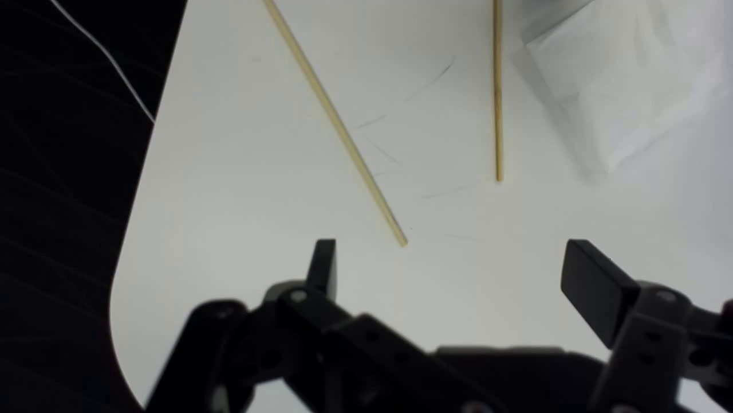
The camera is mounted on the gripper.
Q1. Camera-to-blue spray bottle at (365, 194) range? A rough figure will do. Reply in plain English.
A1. I can't see the blue spray bottle here.

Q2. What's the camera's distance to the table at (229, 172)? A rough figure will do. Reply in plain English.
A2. In this image, the depth of the table at (229, 172) is roughly 13 in.

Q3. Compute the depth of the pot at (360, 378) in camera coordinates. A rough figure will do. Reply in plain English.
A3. This photo doesn't show any pot.

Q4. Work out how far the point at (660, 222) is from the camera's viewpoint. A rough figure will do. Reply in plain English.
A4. The depth at the point at (660, 222) is 13 in.

